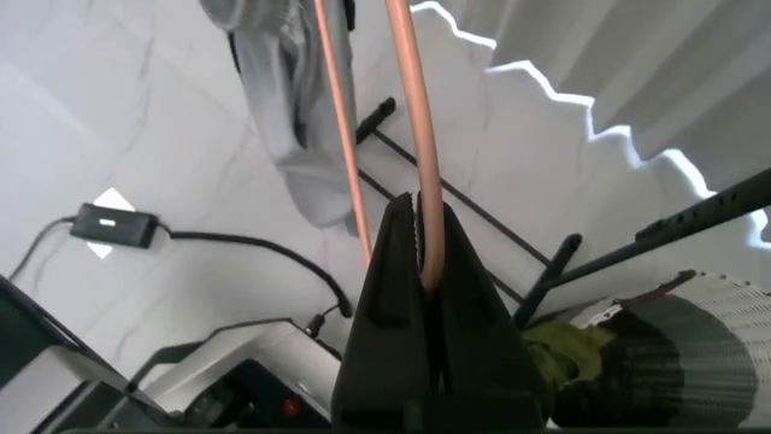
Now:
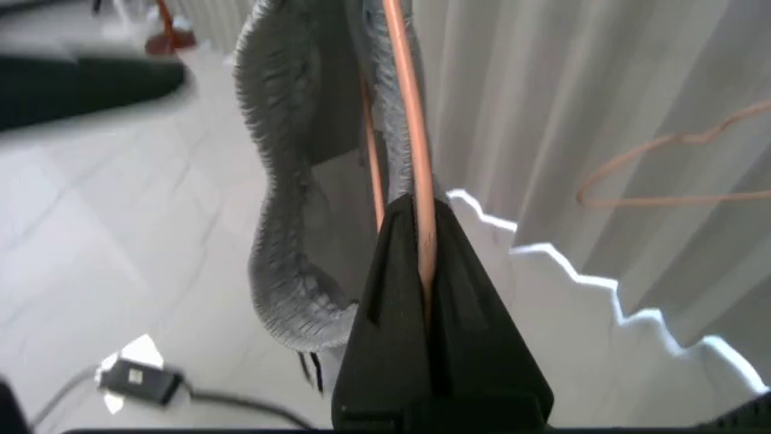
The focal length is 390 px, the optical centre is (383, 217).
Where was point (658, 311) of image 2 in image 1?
[628, 127]
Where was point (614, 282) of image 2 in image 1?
[591, 99]
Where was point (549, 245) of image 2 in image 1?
[528, 62]
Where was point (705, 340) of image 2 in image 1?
[665, 153]
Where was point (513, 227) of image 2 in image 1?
[492, 44]
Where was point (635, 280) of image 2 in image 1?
[611, 96]
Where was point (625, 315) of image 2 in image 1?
[596, 131]
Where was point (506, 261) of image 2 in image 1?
[482, 81]
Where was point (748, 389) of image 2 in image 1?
[694, 195]
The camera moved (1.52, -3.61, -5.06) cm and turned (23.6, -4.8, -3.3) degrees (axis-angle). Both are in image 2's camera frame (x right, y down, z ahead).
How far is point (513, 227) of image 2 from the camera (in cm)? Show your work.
In image 1: (492, 44)
Lens distortion: small
With the camera's turn undone = (492, 44) rotated by (-23.6, 4.8, 3.3) degrees = (522, 220)
Parallax in x = 522 - 513 = 9 px, too small to triangulate
Depth ≈ 152.1 cm
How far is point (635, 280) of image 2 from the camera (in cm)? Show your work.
In image 1: (611, 96)
Lens distortion: small
With the camera's turn undone = (611, 96) rotated by (-23.6, 4.8, 3.3) degrees = (651, 273)
Parallax in x = 651 - 635 = 16 px
Pixels from centre = 651 - 383 = 268 px
Depth = (focal length * move right - pixels from centre * move ahead) / parallax = (390 * 1.52 - 268 * (-5.06)) / 16 = (592.8 - (-1356.08)) / 16 = 1948.88 / 16 = 121.8 cm
